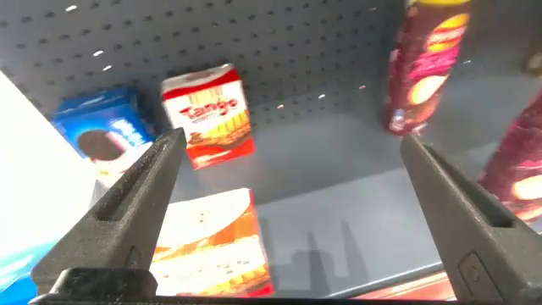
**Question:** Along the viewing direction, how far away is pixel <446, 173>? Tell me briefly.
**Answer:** It's 94mm away.

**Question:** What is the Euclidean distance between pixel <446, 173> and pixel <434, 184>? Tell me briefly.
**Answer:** roughly 5mm

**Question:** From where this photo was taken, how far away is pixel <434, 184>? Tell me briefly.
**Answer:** That's 96mm.

